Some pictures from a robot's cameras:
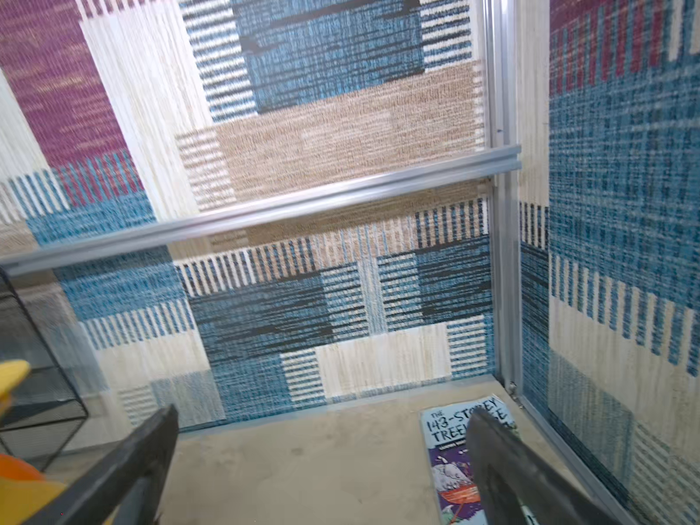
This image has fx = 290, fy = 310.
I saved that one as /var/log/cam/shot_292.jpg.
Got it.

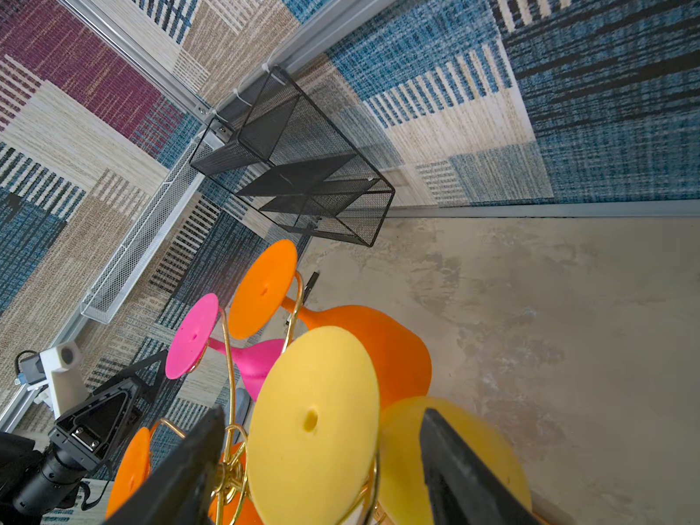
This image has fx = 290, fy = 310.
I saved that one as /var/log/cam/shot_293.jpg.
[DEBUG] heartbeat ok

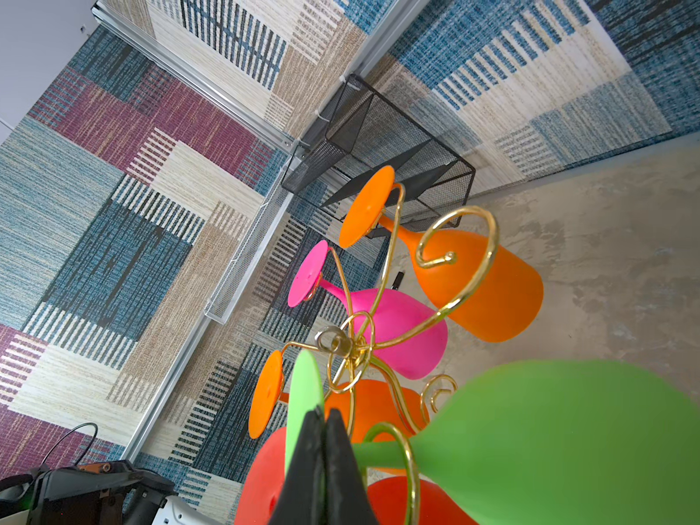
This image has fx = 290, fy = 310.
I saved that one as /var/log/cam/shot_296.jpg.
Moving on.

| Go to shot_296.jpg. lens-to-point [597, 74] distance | 43 cm |
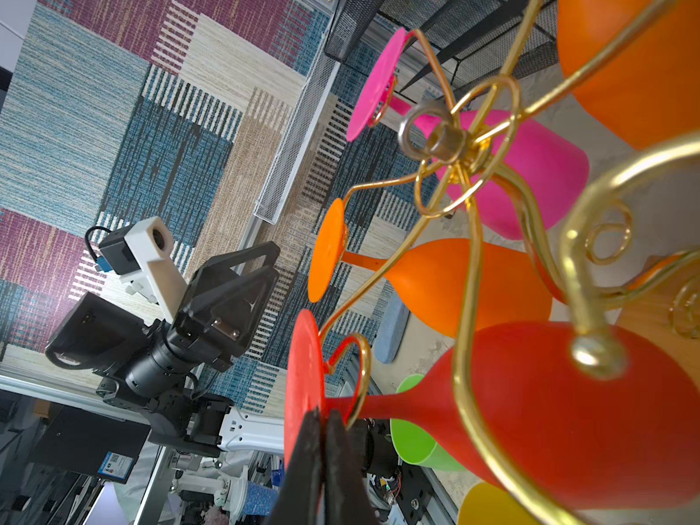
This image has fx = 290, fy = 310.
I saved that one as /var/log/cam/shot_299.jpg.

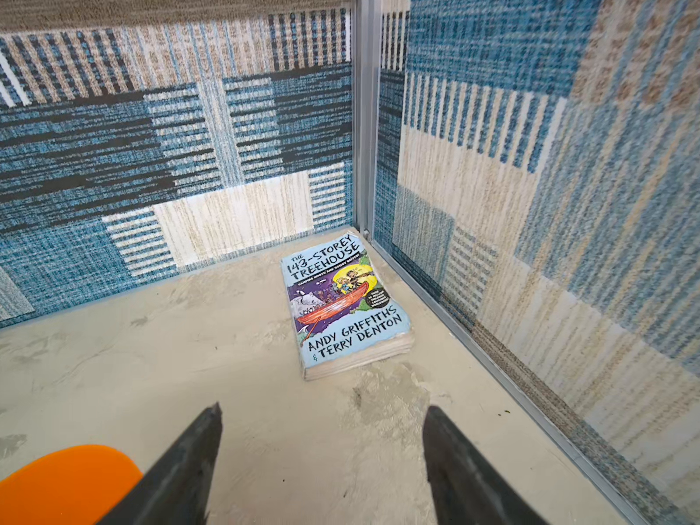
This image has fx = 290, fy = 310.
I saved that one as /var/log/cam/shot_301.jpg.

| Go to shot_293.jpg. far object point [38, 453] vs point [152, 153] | point [152, 153] |
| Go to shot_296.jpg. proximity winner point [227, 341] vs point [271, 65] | point [271, 65] |
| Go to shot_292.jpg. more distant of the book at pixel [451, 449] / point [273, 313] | point [273, 313] |
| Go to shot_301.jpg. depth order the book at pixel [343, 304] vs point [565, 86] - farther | the book at pixel [343, 304] |
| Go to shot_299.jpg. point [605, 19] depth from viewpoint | 15 cm |
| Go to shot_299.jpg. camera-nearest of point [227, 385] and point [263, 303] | point [263, 303] |
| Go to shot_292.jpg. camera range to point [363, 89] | 45 cm |
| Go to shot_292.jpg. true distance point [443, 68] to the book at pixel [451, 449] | 52 cm |
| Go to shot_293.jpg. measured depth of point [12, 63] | 49 cm |
